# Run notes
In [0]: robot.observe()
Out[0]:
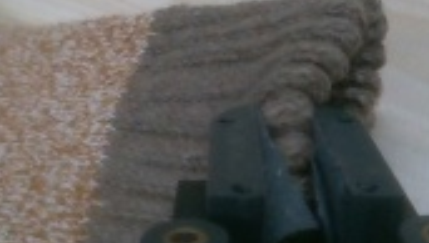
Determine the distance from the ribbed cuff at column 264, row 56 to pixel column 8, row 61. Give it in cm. roughly 9.6 cm
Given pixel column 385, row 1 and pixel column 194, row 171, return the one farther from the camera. pixel column 385, row 1
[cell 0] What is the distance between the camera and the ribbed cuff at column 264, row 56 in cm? roughly 13.5 cm
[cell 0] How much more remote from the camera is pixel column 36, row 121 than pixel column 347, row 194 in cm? roughly 9.3 cm
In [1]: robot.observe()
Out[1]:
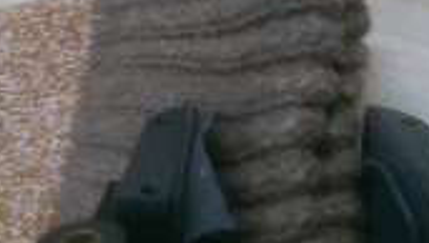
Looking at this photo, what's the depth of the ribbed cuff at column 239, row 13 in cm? roughly 9.2 cm
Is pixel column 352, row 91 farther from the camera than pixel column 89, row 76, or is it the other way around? pixel column 89, row 76
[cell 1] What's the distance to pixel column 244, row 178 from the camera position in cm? roughly 8.4 cm
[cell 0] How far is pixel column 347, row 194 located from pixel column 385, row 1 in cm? roughly 11.8 cm
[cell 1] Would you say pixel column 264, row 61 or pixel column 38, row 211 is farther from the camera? pixel column 38, row 211
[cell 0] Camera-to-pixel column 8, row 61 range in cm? roughly 18.5 cm
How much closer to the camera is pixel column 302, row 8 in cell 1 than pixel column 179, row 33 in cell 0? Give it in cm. 7.9 cm
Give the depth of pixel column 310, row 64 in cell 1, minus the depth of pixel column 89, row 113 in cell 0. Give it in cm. -8.2 cm
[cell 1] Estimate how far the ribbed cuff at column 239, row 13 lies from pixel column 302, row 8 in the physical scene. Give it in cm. roughly 1.1 cm
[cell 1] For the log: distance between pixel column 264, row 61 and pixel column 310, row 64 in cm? roughly 0.8 cm
